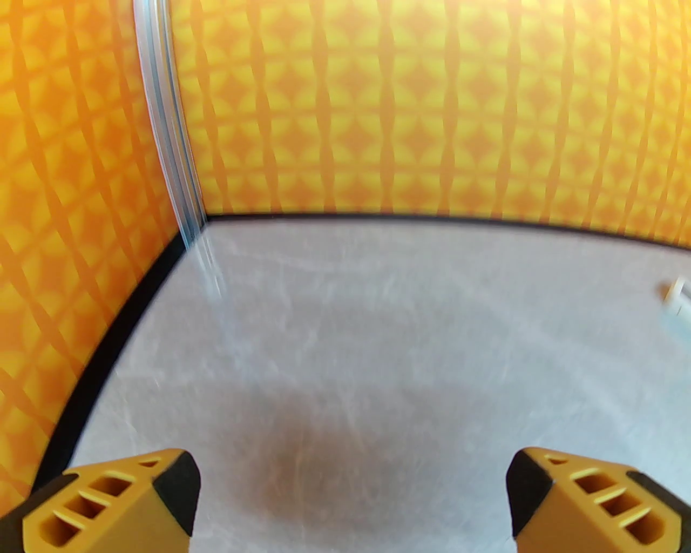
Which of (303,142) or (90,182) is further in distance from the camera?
(303,142)

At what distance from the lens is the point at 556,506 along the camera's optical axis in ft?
0.199

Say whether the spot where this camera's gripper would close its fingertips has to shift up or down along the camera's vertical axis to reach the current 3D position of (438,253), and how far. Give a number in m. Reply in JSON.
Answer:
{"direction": "up", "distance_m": 0.087}

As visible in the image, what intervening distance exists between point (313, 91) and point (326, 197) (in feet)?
0.482

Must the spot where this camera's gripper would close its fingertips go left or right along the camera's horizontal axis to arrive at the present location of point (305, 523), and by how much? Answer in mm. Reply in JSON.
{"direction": "left", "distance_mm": 19}

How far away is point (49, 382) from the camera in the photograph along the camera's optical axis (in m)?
0.241

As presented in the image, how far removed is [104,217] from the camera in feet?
1.082

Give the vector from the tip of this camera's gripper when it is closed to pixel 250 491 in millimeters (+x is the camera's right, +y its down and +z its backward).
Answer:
(-57, 87, -115)

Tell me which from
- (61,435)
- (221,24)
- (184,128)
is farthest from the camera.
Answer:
(184,128)

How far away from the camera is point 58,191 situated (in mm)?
253

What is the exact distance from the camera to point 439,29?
31.5 cm

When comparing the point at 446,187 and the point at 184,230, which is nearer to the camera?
the point at 446,187

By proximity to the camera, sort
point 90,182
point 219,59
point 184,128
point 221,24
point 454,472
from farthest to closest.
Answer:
point 184,128
point 219,59
point 221,24
point 90,182
point 454,472

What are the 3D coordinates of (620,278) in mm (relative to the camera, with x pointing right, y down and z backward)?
(339, -15, -344)

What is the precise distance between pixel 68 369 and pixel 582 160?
0.658 meters

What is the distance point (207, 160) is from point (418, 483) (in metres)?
0.461

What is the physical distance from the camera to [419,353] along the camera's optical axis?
291 millimetres

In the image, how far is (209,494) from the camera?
0.203 meters

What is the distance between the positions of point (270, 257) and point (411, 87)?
0.849 ft

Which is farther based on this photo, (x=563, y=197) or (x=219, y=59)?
(x=563, y=197)

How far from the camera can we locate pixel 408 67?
35.2 centimetres

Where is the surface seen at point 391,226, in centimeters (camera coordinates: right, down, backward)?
(5.9, -8.0, -44.3)

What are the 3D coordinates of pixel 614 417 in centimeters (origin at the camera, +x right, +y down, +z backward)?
(22.2, 10.4, -21.8)

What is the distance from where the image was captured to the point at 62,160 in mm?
250

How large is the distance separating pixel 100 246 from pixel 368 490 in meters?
0.355

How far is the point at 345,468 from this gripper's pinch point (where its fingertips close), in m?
0.147

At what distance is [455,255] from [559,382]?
0.612 ft
